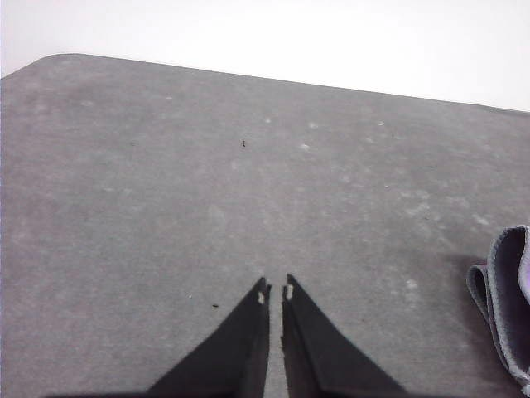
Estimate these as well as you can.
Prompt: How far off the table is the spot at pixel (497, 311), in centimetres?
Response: 2.2 centimeters

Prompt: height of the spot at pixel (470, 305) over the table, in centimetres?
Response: 0.0 centimeters

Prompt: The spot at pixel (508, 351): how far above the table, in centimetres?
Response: 1.9 centimeters

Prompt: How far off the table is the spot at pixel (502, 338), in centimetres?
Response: 1.9 centimeters

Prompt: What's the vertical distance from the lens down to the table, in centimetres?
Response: 20.6 centimeters

